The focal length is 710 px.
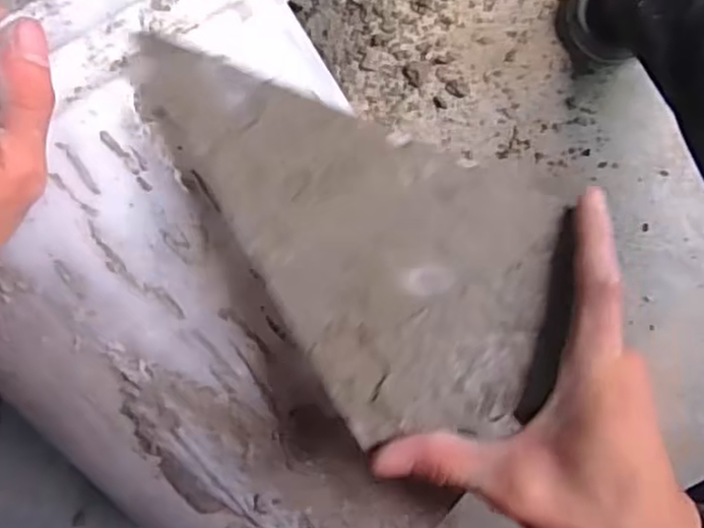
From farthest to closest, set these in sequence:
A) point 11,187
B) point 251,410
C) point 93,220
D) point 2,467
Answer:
point 2,467 > point 251,410 > point 93,220 > point 11,187

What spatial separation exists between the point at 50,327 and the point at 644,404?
25.9 cm

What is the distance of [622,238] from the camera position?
633 millimetres

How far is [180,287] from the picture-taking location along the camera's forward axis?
0.324 meters

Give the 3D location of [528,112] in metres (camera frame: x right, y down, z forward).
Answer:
(0.158, -0.136, 0.629)

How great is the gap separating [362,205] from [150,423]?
15.1 cm

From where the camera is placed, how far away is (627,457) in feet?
0.893

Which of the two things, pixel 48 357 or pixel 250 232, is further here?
pixel 48 357

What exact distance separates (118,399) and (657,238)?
0.489m

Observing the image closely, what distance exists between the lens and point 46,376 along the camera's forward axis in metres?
0.345

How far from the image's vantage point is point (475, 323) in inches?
11.46

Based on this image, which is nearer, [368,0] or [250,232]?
[250,232]

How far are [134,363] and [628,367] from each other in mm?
215

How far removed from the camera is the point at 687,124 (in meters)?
0.510

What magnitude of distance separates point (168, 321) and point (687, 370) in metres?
0.485

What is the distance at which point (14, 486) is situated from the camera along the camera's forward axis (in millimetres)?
604

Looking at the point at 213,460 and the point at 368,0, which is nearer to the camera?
the point at 213,460

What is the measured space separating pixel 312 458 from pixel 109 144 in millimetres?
174

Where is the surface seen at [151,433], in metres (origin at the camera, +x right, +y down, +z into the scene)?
(-0.096, 0.081, 0.345)

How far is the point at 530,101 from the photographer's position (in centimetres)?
62.8

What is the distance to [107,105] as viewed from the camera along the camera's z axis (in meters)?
0.302

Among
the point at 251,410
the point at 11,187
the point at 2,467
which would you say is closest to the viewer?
the point at 11,187

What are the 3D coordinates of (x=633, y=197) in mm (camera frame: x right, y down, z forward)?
(254, -60, 629)
